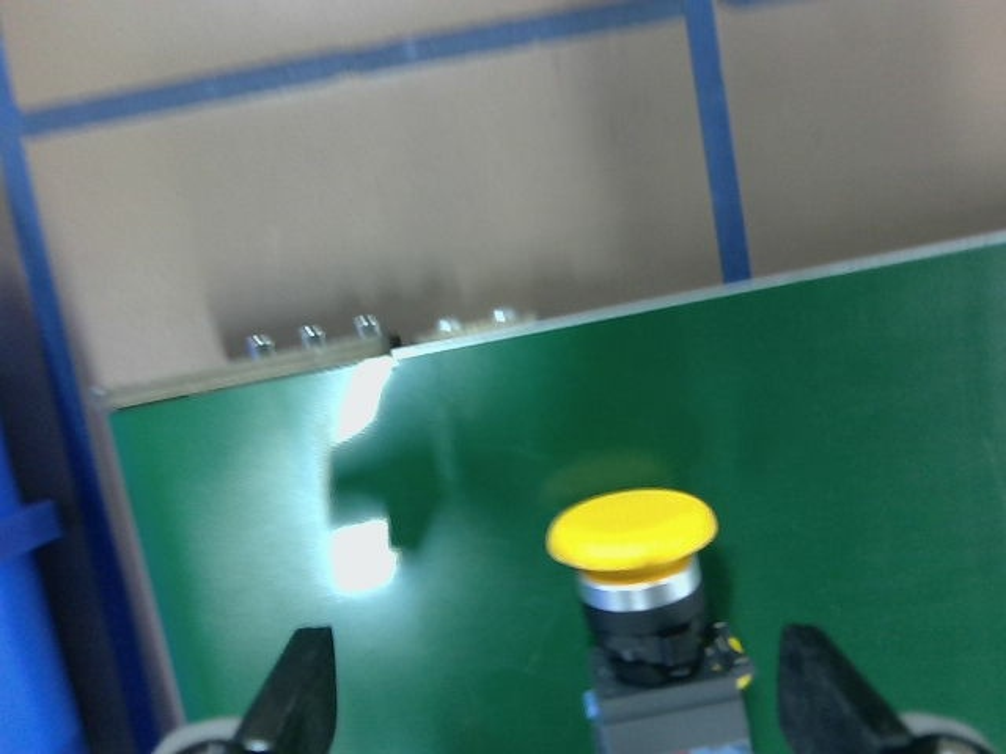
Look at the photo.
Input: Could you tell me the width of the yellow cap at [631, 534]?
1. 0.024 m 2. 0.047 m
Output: 1
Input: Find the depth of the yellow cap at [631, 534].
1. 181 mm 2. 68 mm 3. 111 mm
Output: 1
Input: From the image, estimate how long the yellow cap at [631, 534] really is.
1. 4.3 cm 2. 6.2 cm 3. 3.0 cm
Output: 1
